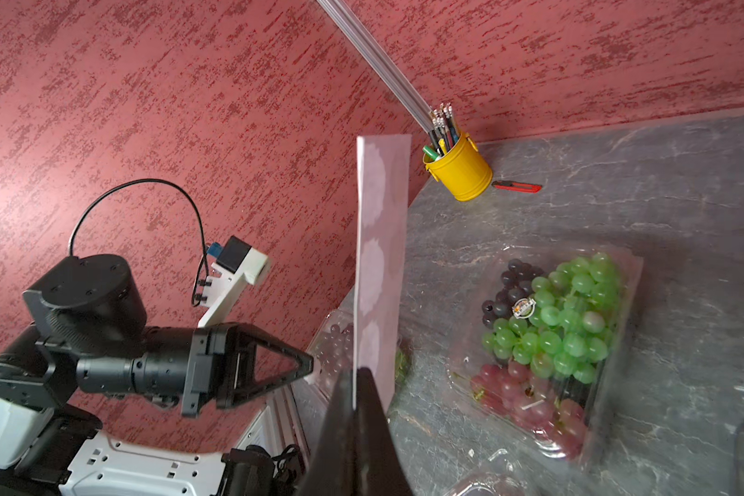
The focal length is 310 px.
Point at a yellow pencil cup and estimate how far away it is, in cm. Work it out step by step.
Location: (460, 169)
Endpoints: (448, 152), (476, 196)
Size in pixels = sqrt((476 - 448)**2 + (196 - 152)**2) = 52 px
True size ~ 11.1 cm
Distance from the camera = focal length * true size / size in pixels = 310 * 11.1 / 52 = 66.2 cm
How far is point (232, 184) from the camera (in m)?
0.710
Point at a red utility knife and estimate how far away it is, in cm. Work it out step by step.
Location: (503, 184)
Endpoints: (492, 183), (540, 189)
Size in pixels = sqrt((540 - 492)**2 + (189 - 183)**2) = 48 px
True size ~ 9.4 cm
Distance from the camera = focal length * true size / size in pixels = 310 * 9.4 / 48 = 60.7 cm
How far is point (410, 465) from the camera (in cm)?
41.4
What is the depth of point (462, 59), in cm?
63.2
